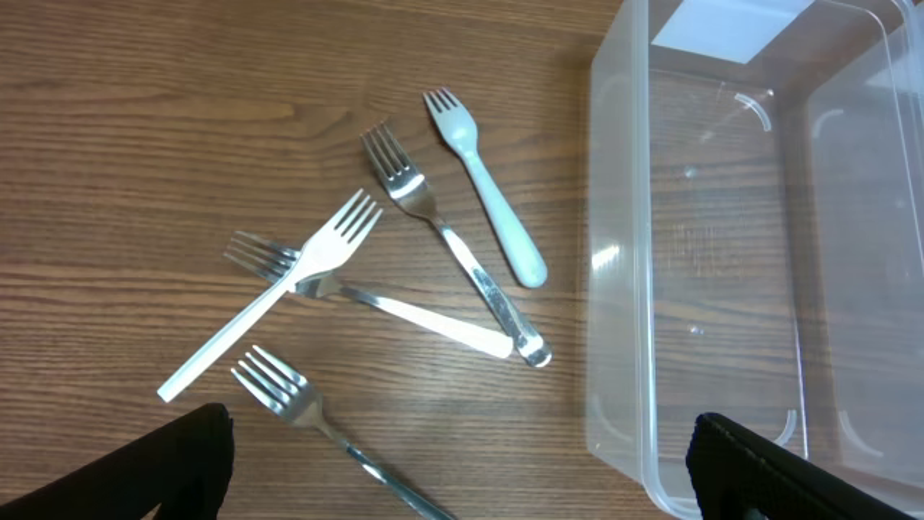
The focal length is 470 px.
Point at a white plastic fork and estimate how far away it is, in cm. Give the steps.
Location: (451, 114)
Opposite edges: (437, 89), (540, 285)
Size in pixels = sqrt((540 - 437)^2 + (285 - 89)^2) = 221 px
True size ≈ 15.8 cm
Distance = focal length * true size / size in pixels = 470 * 15.8 / 221 = 33.6 cm
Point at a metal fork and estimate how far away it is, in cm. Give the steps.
Location: (402, 179)
Opposite edges: (367, 132), (538, 366)
Size in pixels = sqrt((538 - 367)^2 + (366 - 132)^2) = 290 px
True size ≈ 19.8 cm
Distance = focal length * true size / size in pixels = 470 * 19.8 / 290 = 32.1 cm
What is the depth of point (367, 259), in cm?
30.7
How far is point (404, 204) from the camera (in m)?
0.316
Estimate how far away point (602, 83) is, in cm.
32.3
